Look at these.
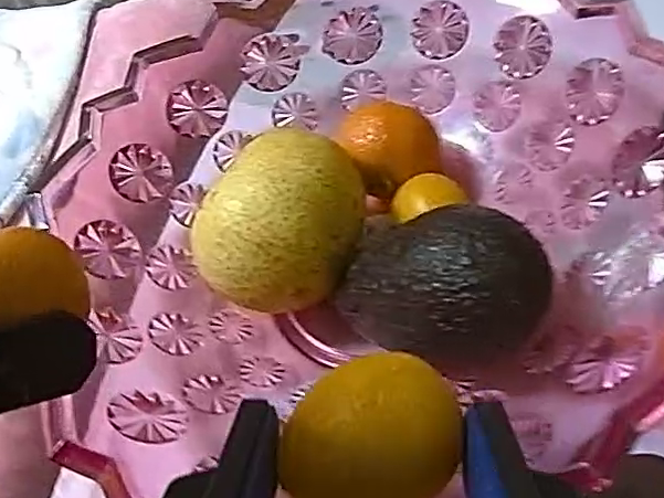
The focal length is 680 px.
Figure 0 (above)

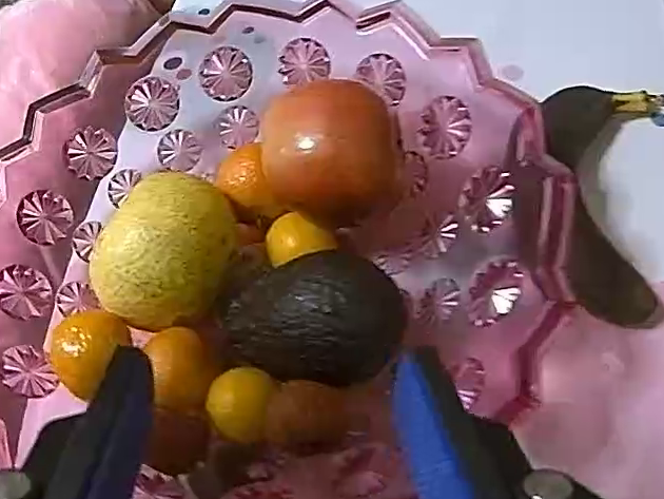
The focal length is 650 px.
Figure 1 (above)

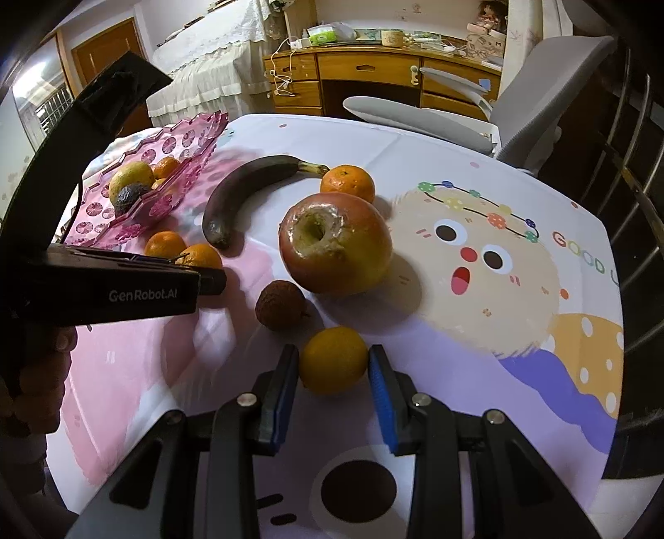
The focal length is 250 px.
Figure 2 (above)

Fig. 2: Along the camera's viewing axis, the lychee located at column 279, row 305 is 14.4 cm out.
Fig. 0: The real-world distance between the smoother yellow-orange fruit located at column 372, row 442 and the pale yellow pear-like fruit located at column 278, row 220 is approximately 13.7 cm.
